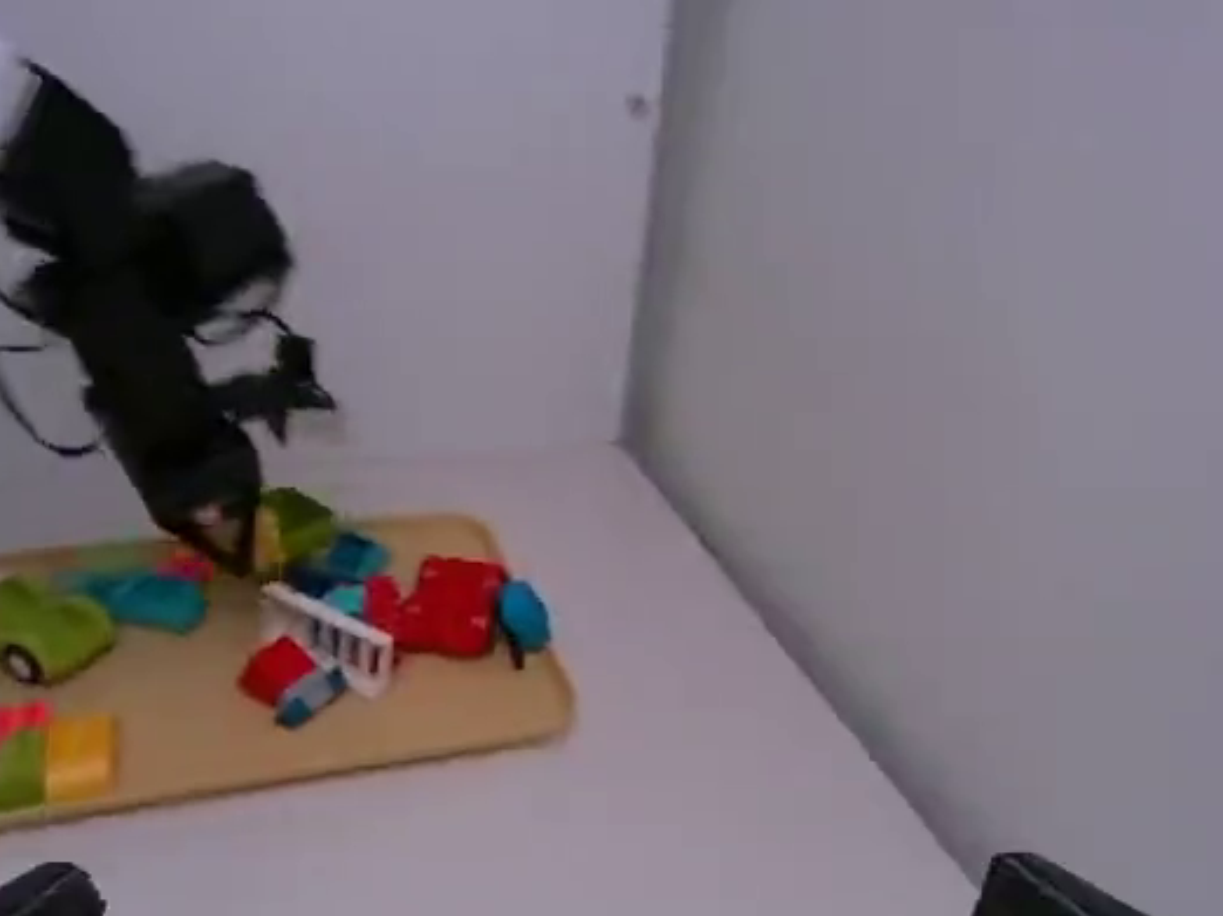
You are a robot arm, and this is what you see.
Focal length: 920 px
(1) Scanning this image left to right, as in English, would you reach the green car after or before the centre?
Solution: before
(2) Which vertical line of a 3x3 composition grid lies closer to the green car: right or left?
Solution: left
